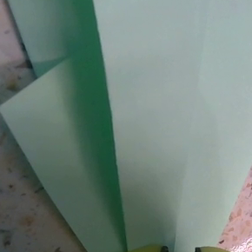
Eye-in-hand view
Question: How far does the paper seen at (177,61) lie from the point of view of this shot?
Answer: Around 81 millimeters.

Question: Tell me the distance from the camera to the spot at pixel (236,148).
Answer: Around 98 millimeters.

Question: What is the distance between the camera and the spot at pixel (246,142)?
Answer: Around 100 millimeters.

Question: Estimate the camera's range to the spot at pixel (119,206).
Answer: Around 81 millimeters.

